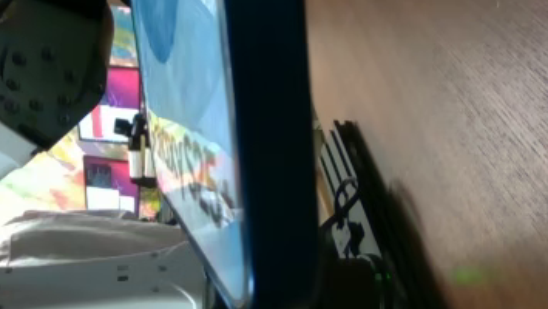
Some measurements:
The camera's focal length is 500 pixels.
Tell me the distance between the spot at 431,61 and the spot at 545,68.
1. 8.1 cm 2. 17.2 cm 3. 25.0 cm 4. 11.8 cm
4.
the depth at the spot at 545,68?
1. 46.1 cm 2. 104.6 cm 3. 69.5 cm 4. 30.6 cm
4.
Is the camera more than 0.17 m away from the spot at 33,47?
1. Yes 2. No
1.
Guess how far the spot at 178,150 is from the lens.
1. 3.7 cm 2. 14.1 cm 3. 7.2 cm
3.
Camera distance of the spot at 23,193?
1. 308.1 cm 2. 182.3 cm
1.
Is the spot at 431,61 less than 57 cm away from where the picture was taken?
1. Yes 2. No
1.
